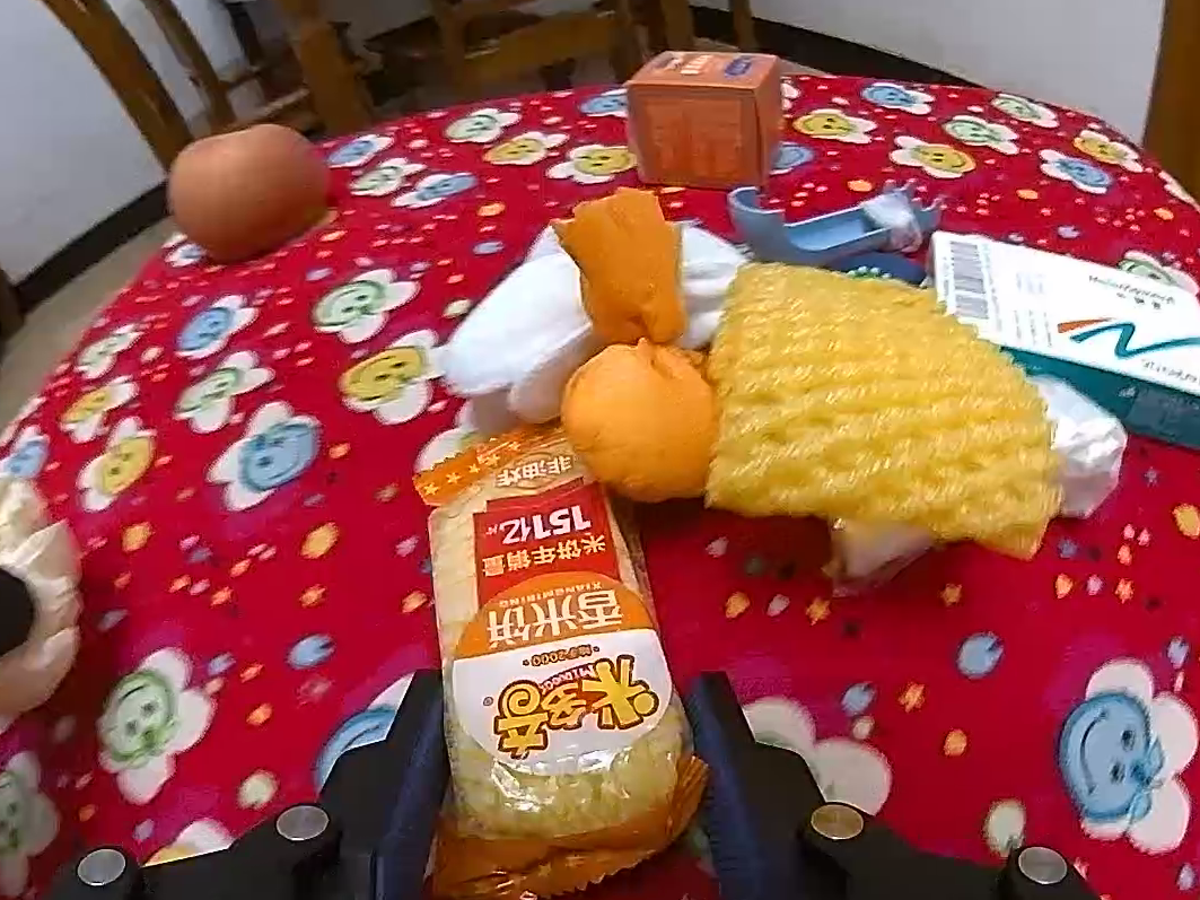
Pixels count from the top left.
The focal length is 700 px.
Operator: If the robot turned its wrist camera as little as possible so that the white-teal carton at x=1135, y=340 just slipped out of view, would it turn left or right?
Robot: left
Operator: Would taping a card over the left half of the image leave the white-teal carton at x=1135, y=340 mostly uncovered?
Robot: yes
